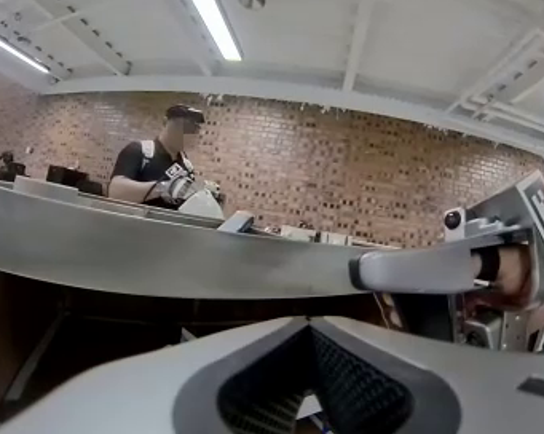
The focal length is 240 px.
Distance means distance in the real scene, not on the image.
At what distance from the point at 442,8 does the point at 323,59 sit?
1.235m

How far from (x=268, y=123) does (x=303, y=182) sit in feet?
2.461

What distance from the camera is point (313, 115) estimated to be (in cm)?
238.0

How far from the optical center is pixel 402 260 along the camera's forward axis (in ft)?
0.411

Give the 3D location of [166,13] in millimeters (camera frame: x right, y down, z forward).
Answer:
(-1050, -1904, 1761)

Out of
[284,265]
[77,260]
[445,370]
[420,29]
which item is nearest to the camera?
[445,370]

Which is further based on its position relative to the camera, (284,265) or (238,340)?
(284,265)

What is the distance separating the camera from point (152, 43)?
7.418ft

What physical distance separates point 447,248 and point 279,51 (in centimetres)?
265.3

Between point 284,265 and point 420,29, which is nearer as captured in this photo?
point 284,265

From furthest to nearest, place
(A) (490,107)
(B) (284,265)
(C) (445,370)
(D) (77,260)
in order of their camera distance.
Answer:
(A) (490,107) > (B) (284,265) > (D) (77,260) > (C) (445,370)

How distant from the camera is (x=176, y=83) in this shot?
8.455 ft

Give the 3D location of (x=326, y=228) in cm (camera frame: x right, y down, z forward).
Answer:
(53.3, 12.1, 232.4)

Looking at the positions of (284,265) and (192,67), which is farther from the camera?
(192,67)

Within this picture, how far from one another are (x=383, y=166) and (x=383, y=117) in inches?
21.83

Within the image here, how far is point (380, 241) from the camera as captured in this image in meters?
2.234

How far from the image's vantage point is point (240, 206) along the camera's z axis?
96.87 inches

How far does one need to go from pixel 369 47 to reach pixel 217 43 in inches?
52.75

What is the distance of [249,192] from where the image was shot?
2.451 m

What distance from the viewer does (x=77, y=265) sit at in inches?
7.65

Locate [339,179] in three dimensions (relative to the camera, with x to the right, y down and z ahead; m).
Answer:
(0.669, -0.374, 2.317)

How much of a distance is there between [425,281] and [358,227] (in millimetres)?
2288

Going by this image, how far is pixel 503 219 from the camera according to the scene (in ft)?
0.469
